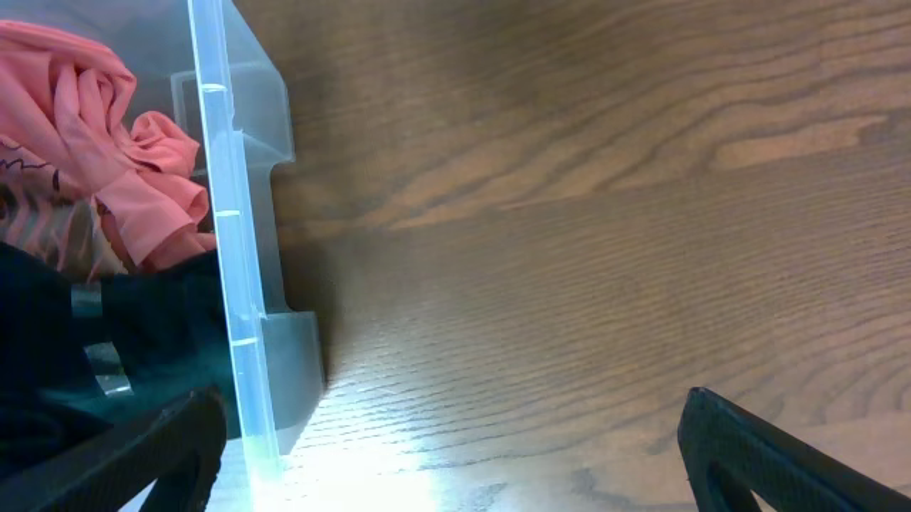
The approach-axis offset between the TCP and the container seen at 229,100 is 0.128 metres.
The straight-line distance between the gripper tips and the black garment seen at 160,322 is 0.203 metres.
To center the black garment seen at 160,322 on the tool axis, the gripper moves 0.149 metres to the left and 0.057 metres down.
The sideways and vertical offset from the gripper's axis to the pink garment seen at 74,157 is 0.205 metres to the left and 0.016 metres up.
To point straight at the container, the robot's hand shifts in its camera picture up.
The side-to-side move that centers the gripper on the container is 0.093 metres to the left.
